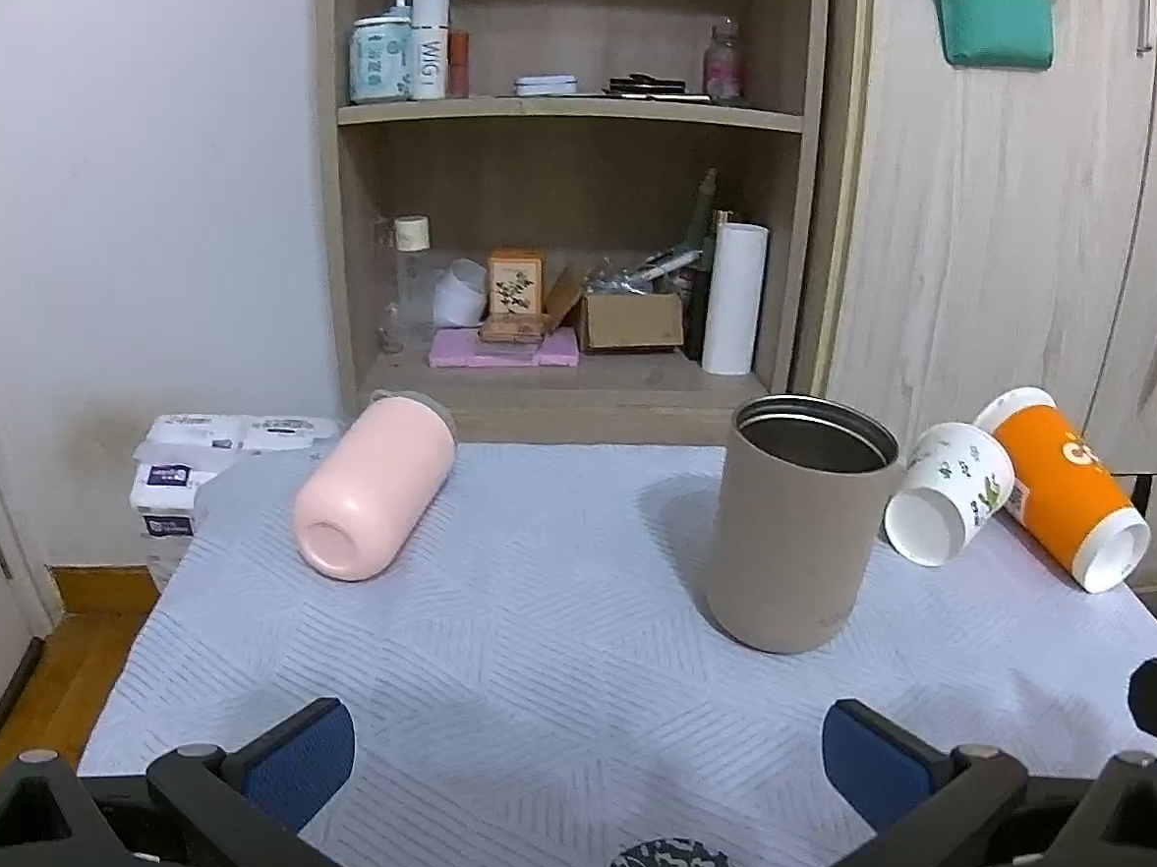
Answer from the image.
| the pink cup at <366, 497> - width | 0.057 m |
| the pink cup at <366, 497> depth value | 0.340 m |
